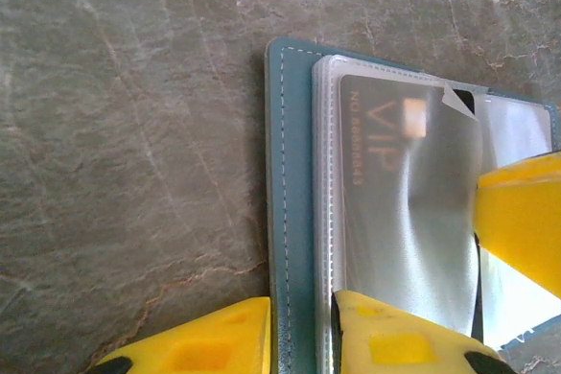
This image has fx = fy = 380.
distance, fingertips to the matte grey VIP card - 5.9 centimetres.
